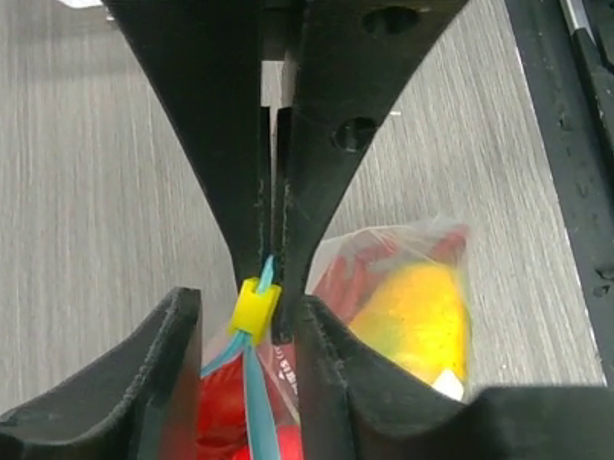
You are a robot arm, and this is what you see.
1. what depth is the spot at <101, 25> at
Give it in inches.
About 20.0 in
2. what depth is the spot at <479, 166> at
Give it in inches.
About 17.0 in
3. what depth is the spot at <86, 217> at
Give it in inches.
About 18.1 in
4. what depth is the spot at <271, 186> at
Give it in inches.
About 5.3 in
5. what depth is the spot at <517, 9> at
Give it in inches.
About 18.4 in
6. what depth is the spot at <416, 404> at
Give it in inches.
About 3.2 in
